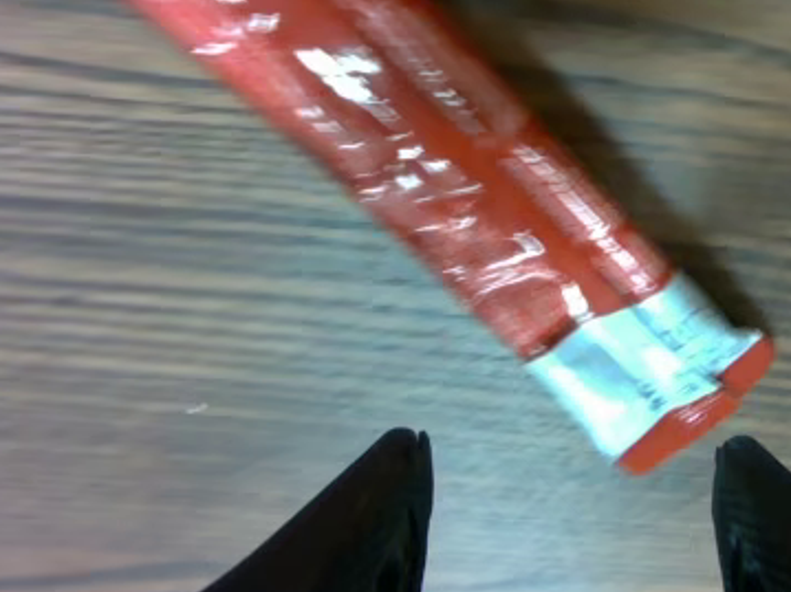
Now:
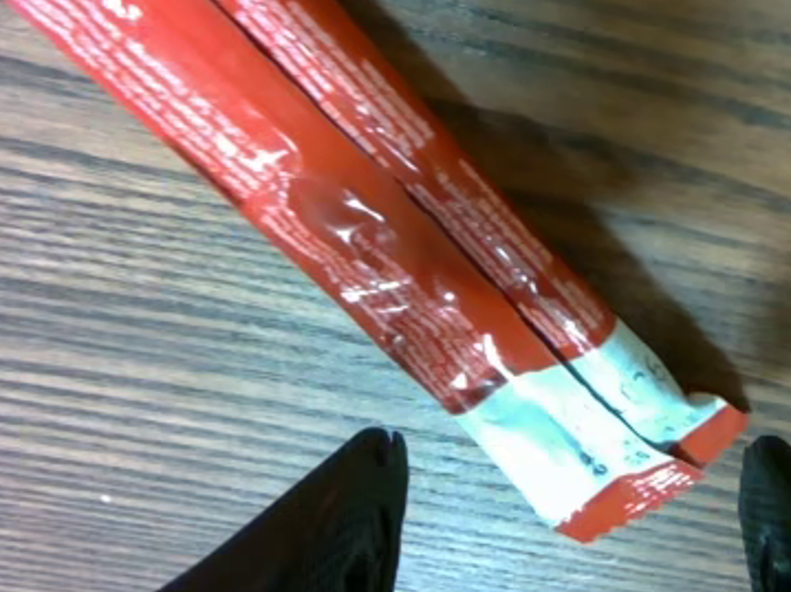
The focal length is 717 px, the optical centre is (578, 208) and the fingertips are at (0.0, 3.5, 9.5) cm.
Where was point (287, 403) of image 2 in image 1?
[355, 302]
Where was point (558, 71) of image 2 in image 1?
out of view
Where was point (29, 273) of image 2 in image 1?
[111, 196]
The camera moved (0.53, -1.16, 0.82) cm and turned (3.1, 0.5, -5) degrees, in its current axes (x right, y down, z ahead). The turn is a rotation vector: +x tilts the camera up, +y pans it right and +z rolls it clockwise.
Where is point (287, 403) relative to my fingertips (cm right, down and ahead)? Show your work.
Same point in image 1: (355, 302)
Lens distortion: small
With the camera's turn undone = (355, 302) rotated by (-3.1, -0.5, 5) degrees = (337, 322)
Parallax in y = 322 − 403 = -81 px
Pixels from centre = 322 − 208 = 114 px
Depth = (focal length × move down − pixels from centre × move ahead) ÷ parallax = (717 × (-1.16) − 114 × 0.82) ÷ (-81) = (-831.72 − 93.48) ÷ (-81) = -925.2 ÷ (-81) = 11.4 cm
Right of the camera = (x − centre x) × depth ÷ focal length = (287 − 578) × 11.4 ÷ 717 = -4.6 cm
Down from the camera = (y − centre y) × depth ÷ focal length = (403 − 208) × 11.4 ÷ 717 = 3.1 cm
From the fingertips = (right, down, depth) − fingertips = (-4.6, 3.1, 11.4) − (0.0, 3.5, 9.5) = (-4.6, -0.4, 1.9) cm
Between the fingers? no
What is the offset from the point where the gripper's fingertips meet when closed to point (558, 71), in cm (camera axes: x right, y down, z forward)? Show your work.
Same point in image 1: out of view, so can't triangulate
Depth ≈ 8.6 cm
Right of the camera = (x − centre x) × depth ÷ focal length = (558 − 578) × 8.6 ÷ 717 = -0.2 cm
Down from the camera = (y − centre y) × depth ÷ focal length = (71 − 208) × 8.6 ÷ 717 = -1.6 cm
From the fingertips = (right, down, depth) − fingertips = (-0.2, -1.6, 8.6) − (0.0, 3.5, 9.5) = (-0.2, -5.1, -0.9) cm
Between the fingers? no
